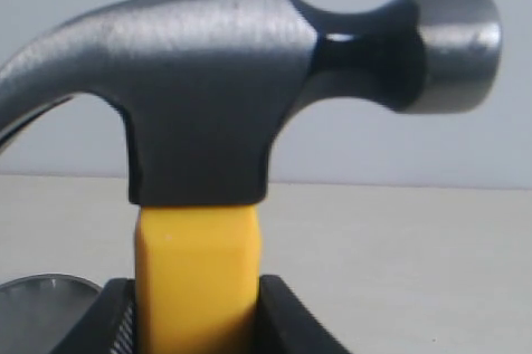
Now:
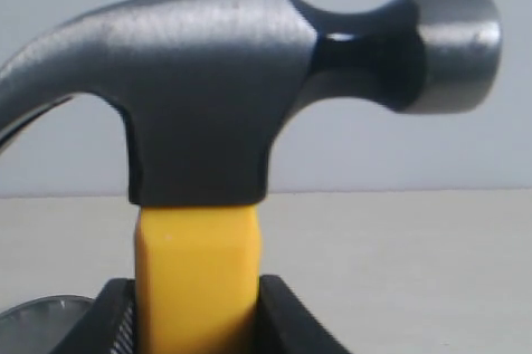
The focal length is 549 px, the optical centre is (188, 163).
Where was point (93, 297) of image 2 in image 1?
[84, 278]
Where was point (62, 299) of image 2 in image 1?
[53, 278]
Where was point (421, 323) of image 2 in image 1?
[411, 319]
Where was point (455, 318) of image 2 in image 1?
[444, 316]
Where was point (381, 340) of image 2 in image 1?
[370, 334]
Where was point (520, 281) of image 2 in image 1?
[510, 283]
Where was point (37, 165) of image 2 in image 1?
[33, 143]
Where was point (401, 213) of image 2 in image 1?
[396, 210]
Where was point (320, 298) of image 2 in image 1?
[311, 290]
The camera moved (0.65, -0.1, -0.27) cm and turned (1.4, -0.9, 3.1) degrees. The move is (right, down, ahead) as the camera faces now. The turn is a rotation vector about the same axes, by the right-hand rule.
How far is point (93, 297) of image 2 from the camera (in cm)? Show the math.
Match in image 1: (84, 278)
Lens distortion: small
With the camera's turn undone = (84, 278) rotated by (-1.4, 0.9, -3.1) degrees = (99, 297)
Shift in x = 99 − 93 = 6 px, too small to triangulate
Depth ≈ 53.2 cm
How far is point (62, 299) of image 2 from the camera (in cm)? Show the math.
Match in image 1: (53, 278)
Lens distortion: small
With the camera's turn undone = (53, 278) rotated by (-1.4, 0.9, -3.1) degrees = (68, 299)
Shift in x = 68 − 62 = 6 px, too small to triangulate
Depth ≈ 52.7 cm
